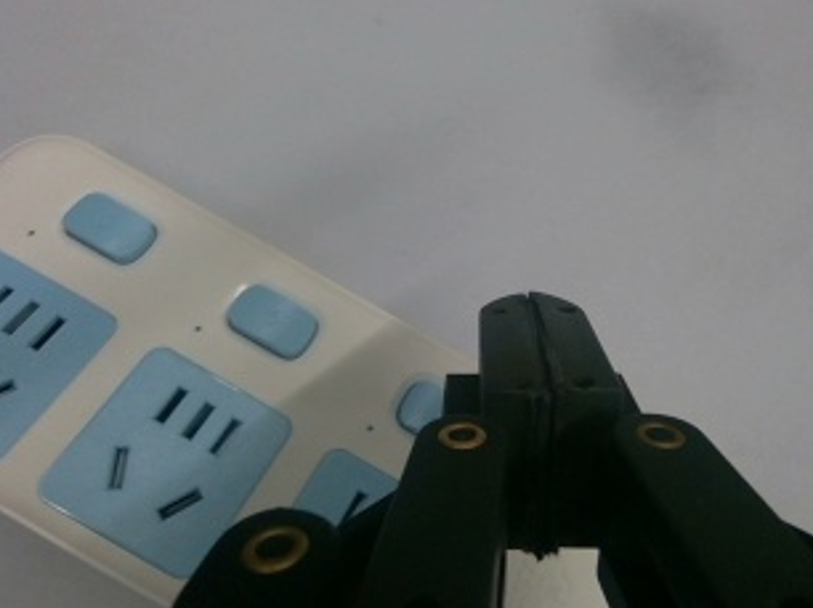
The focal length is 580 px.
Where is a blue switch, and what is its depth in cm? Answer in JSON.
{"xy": [107, 227], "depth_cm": 12.5}
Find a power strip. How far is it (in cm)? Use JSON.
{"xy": [166, 388], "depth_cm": 11.6}
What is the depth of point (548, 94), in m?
0.207
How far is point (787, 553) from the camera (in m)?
0.053
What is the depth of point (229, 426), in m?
0.116
